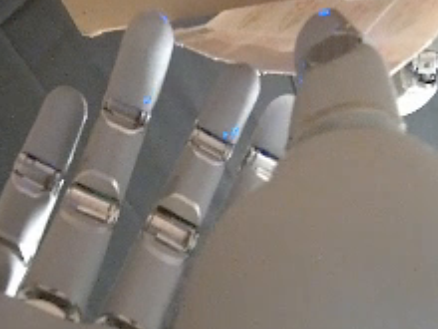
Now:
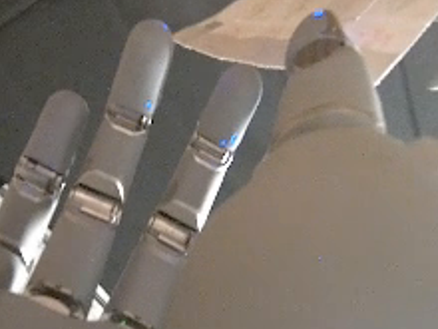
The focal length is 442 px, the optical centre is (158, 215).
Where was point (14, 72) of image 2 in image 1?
out of view
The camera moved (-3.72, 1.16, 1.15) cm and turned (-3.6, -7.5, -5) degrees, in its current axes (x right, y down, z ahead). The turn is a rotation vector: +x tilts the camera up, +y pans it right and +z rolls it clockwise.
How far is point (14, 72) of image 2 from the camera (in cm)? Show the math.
Same point in image 1: out of view, so can't triangulate
Estimated depth ≈ 75.2 cm
